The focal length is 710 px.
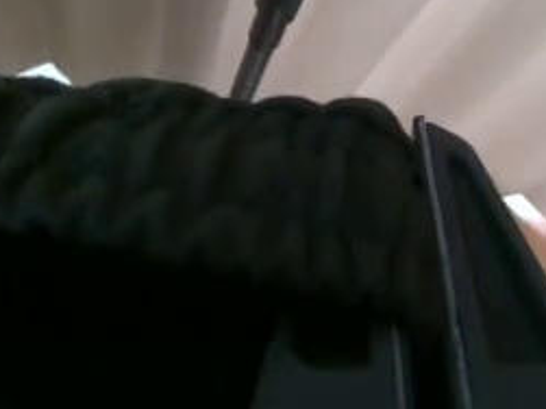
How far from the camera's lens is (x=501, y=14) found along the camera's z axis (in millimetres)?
871

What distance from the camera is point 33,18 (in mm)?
1128

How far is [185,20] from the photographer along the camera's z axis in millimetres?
1052

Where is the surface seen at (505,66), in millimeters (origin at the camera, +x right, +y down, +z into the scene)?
(324, -192, 949)

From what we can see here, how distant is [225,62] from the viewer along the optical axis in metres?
1.063

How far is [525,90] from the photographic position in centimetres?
99.2

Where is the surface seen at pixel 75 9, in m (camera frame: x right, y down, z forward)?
(-0.276, -0.276, 1.024)

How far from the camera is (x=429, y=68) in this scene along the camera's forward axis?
3.319 feet

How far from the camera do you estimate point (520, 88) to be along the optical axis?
0.987 m

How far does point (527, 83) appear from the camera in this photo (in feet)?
3.183

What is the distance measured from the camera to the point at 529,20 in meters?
0.855
